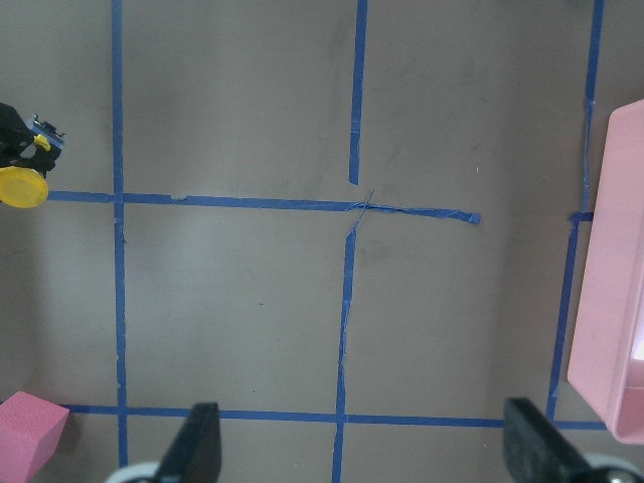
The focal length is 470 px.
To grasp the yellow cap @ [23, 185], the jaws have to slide left.
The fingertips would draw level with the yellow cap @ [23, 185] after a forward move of 19.8 cm.
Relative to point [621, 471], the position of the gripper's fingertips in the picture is higher.
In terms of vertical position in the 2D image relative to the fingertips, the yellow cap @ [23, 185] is further up.
